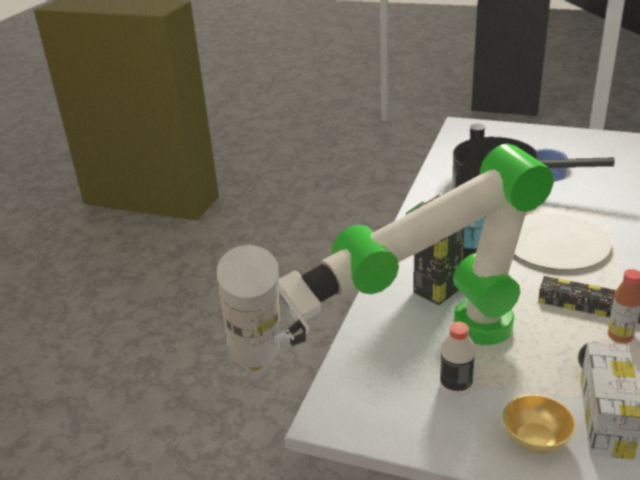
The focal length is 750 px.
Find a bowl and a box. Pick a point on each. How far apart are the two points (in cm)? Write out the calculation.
Bowl: at (538, 423), depth ≈ 120.2 cm
Box: at (611, 401), depth ≈ 111.6 cm
Gap in the image plane ≈ 10.0 cm
Depth gap = 120.2 - 111.6 = 8.6 cm
Total distance = √(gap in the image plane² + depth gap²) = √(10.0² + 8.6²) = 13.2 cm
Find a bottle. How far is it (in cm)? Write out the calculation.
Position in the image: (457, 362)
Edge pixels: (441, 359), (473, 360)
Size in the image = √((473 - 441)² + (360 - 359)²) = 32 px
Physical size ≈ 5.2 cm
Distance from the camera = focal length × physical size / size in the image = 750 × 5.2 / 32 = 121.9 cm
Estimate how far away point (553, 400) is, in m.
1.19
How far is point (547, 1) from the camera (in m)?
3.61
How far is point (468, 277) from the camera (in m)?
1.35
